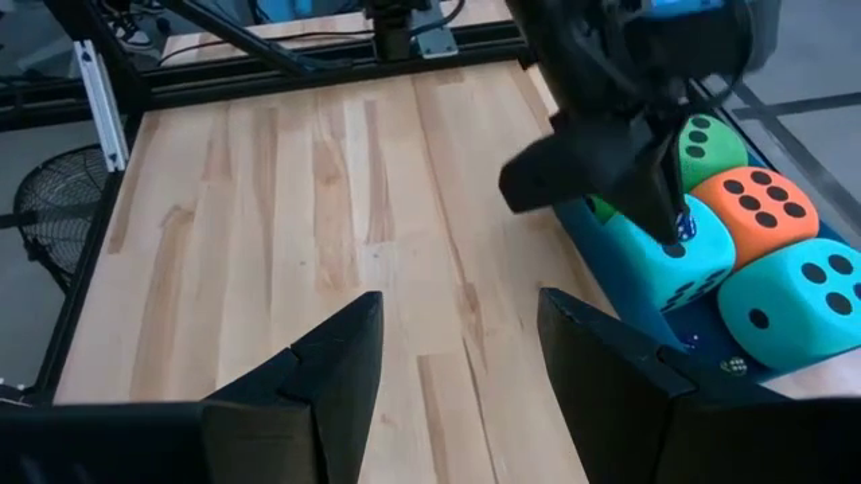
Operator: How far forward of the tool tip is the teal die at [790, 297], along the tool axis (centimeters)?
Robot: 18.9 centimeters
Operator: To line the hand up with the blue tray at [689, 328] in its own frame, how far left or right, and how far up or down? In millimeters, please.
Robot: right: 219 millimeters / down: 153 millimeters
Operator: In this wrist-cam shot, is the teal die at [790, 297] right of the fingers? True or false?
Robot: true
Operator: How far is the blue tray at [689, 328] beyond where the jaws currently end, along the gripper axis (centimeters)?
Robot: 23.6 centimeters
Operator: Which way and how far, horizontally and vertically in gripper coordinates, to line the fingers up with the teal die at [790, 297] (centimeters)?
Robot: right: 25.6 centimeters / down: 9.7 centimeters
